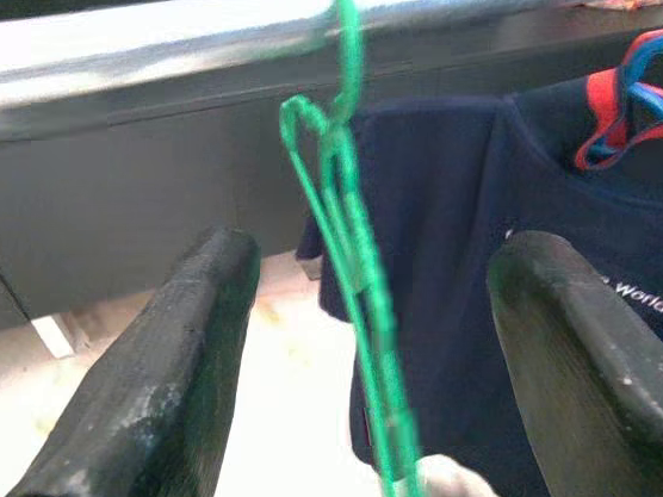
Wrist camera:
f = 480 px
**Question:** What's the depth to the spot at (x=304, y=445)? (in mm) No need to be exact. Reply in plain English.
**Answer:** It's roughly 867 mm from the lens.

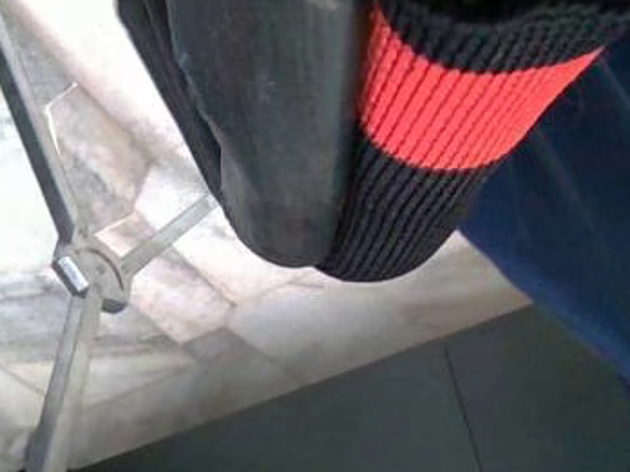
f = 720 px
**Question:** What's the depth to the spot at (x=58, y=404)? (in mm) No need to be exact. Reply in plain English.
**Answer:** It's roughly 563 mm from the lens.

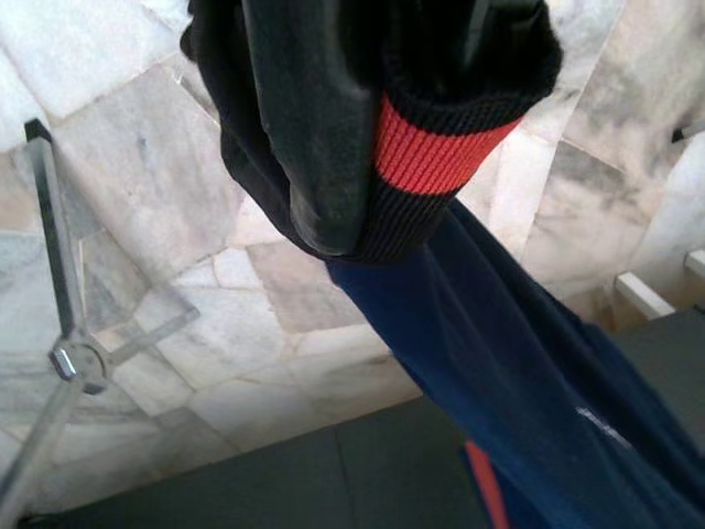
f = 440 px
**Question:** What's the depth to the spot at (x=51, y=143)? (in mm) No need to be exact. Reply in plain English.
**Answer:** It's roughly 668 mm from the lens.

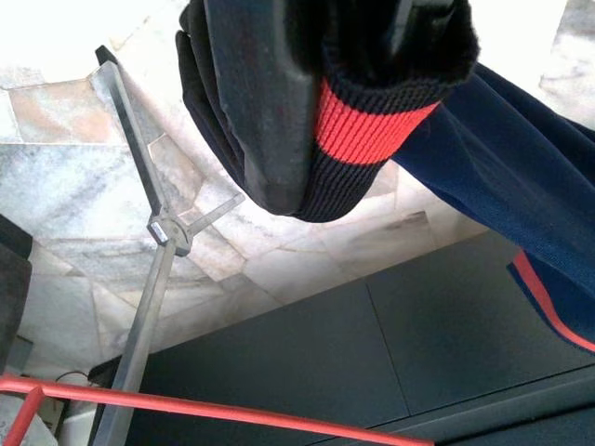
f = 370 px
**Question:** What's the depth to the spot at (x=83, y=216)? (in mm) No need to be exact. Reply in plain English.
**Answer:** It's roughly 918 mm from the lens.

